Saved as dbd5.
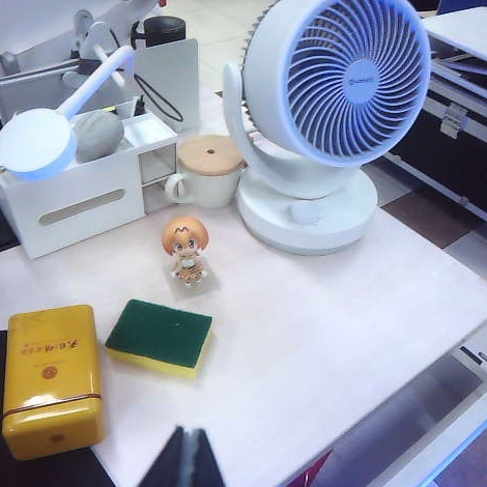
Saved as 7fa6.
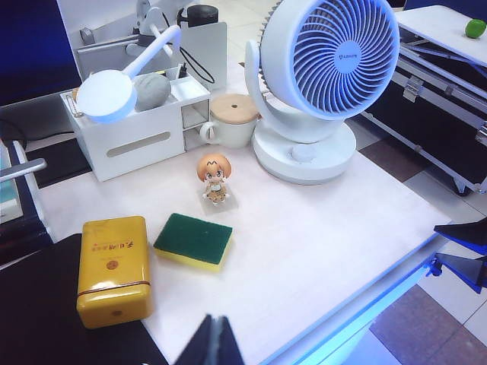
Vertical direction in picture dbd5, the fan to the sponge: down.
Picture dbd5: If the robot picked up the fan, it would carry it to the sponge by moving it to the left in the frame.
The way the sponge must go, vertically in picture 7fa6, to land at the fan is up.
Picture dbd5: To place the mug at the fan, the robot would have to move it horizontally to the right in the image.
